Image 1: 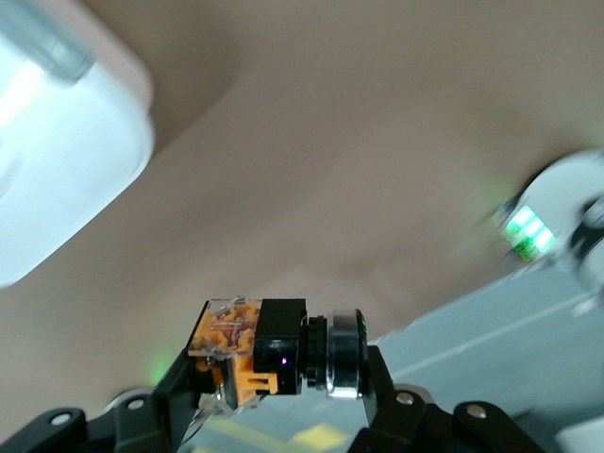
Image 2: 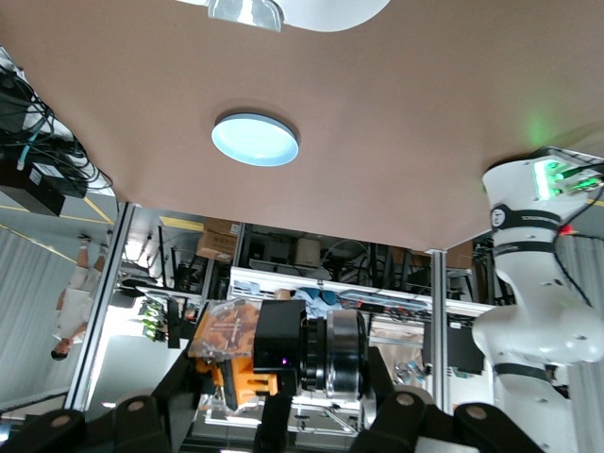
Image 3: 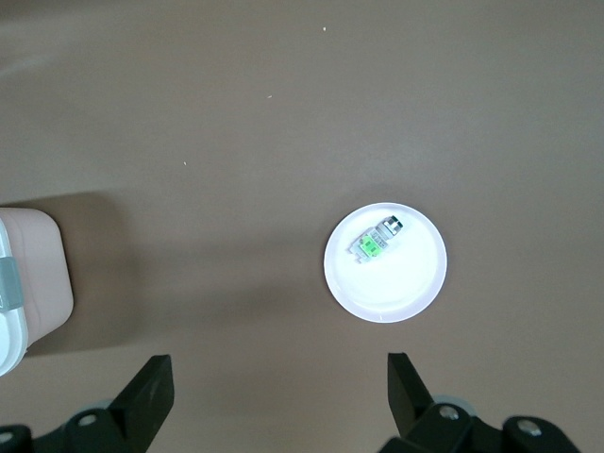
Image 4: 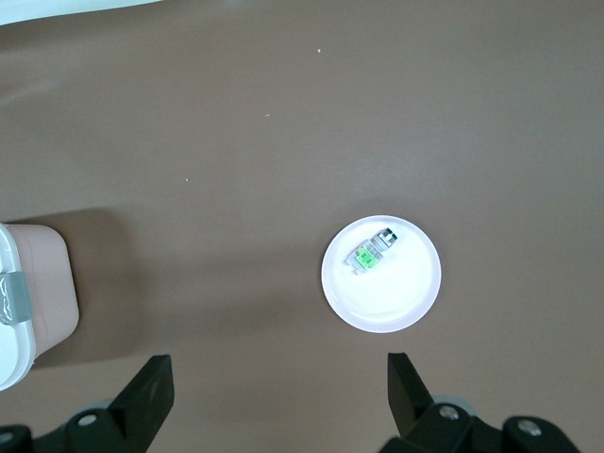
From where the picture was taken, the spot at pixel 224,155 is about 589 mm away.
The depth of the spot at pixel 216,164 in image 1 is 527 mm.
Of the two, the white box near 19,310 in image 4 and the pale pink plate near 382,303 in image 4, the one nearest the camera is the white box.
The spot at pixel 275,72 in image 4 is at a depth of 577 mm.
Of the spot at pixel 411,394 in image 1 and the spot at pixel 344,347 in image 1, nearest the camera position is the spot at pixel 411,394 in image 1.
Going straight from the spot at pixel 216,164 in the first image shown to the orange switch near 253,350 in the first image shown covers 432 mm.
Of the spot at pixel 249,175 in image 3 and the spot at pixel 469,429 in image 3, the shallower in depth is the spot at pixel 469,429 in image 3.
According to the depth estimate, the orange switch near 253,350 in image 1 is 131 mm from the camera.
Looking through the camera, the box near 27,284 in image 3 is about 486 mm away.
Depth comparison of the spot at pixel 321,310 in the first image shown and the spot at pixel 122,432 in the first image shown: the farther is the spot at pixel 321,310 in the first image shown.
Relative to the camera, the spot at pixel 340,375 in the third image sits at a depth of 590 mm.
